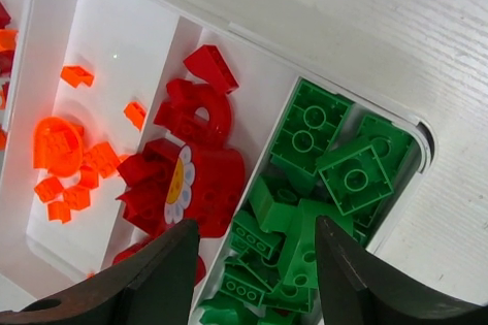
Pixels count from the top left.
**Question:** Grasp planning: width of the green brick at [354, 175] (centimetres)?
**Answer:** Around 3.2 centimetres across.

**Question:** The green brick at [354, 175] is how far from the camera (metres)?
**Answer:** It's 0.227 metres away.

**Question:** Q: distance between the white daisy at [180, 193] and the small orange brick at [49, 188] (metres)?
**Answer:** Around 0.145 metres.

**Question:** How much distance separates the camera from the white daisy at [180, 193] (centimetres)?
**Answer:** Estimated at 25.7 centimetres.

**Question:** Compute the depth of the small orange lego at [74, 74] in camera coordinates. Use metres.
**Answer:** It's 0.292 metres away.

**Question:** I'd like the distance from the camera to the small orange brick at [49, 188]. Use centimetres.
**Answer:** Depth: 33.1 centimetres.

